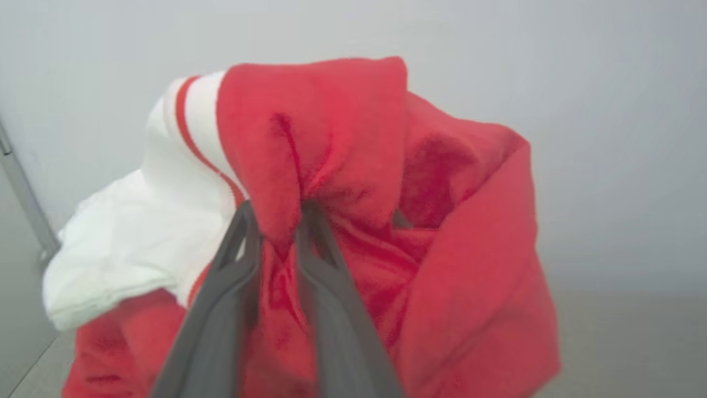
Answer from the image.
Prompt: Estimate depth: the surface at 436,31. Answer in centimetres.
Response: 46.3 centimetres

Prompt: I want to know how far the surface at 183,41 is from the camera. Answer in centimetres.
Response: 48.4 centimetres

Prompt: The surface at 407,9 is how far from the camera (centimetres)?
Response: 45.3 centimetres

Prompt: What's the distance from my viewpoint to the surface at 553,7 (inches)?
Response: 17.5 inches

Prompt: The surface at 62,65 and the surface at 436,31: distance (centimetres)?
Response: 54.2 centimetres

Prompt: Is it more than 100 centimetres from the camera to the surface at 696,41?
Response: no

